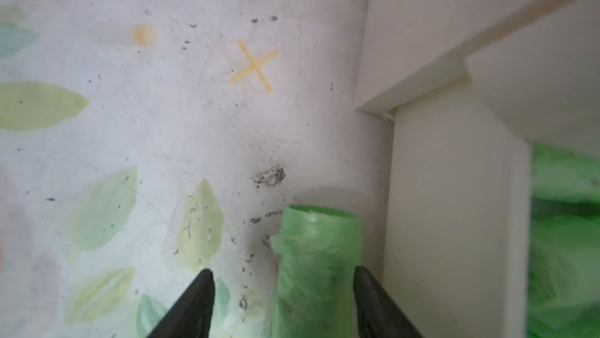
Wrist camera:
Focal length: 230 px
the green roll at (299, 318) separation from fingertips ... 1.6 centimetres
